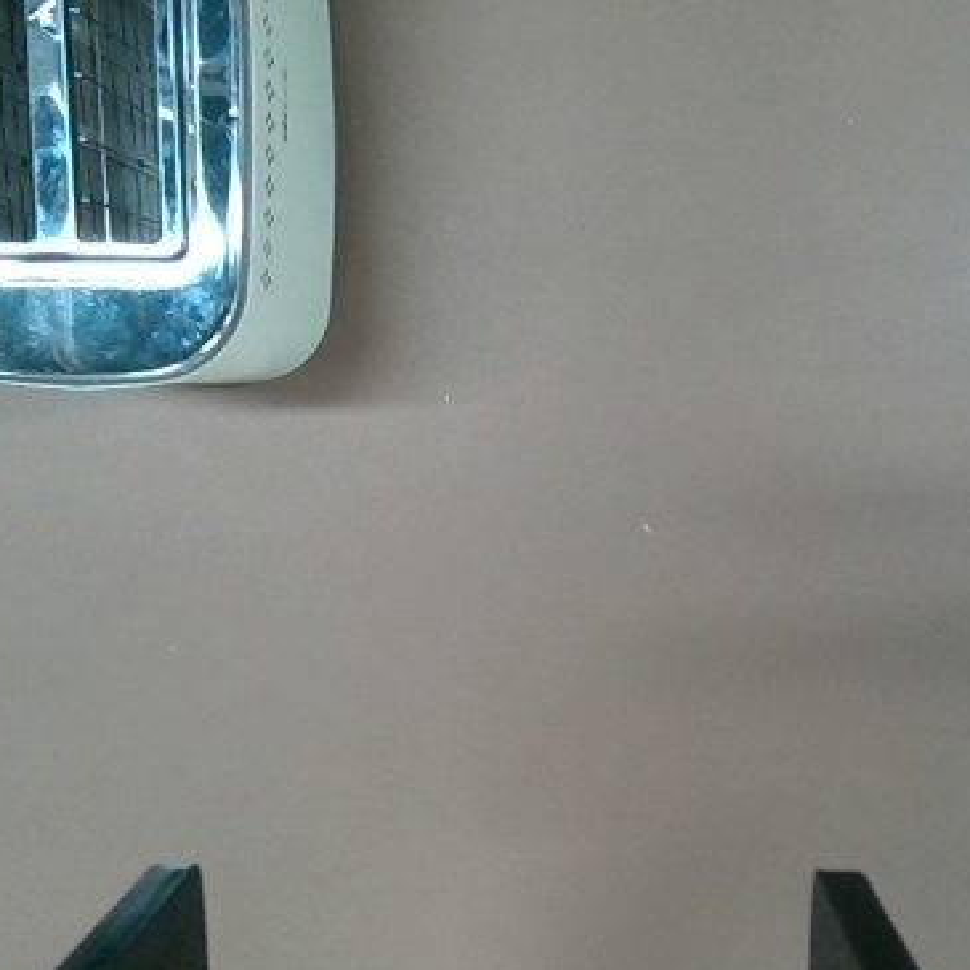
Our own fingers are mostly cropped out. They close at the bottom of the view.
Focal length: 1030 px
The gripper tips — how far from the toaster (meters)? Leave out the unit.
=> 0.419
